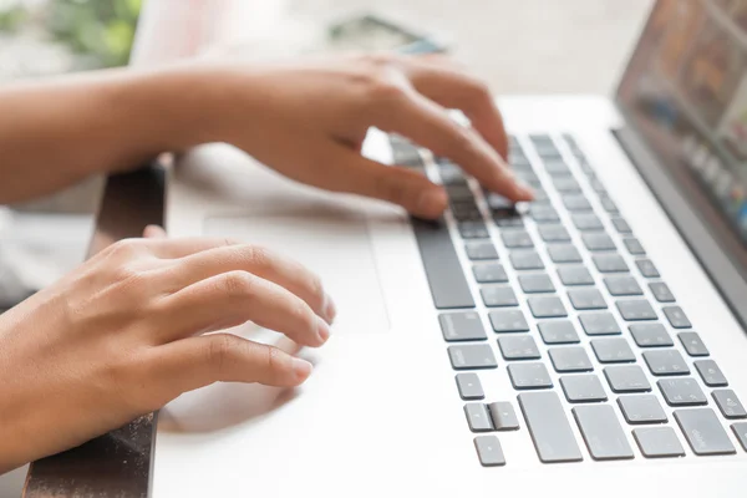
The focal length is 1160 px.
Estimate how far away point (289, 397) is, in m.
0.48
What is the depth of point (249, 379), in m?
0.47
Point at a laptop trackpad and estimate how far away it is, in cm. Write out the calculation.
Location: (321, 257)
Endpoints: (213, 217), (389, 320)
Size in the image = sqrt((389 - 213)^2 + (320 - 217)^2) = 204 px
True size ≈ 9.9 cm
Depth = focal length * true size / size in the image = 1160 * 9.9 / 204 = 56.3 cm
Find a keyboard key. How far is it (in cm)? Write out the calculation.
Location: (442, 265)
Endpoints: (425, 220), (458, 306)
Size in the image = sqrt((458 - 425)^2 + (306 - 220)^2) = 92 px
True size ≈ 4.4 cm
Depth = focal length * true size / size in the image = 1160 * 4.4 / 92 = 55.5 cm
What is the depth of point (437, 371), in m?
0.49
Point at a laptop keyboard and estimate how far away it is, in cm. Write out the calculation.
Location: (567, 319)
Endpoints: (397, 137), (679, 456)
Size in the image = sqrt((679 - 397)^2 + (456 - 137)^2) = 426 px
True size ≈ 19.3 cm
Depth = focal length * true size / size in the image = 1160 * 19.3 / 426 = 52.6 cm
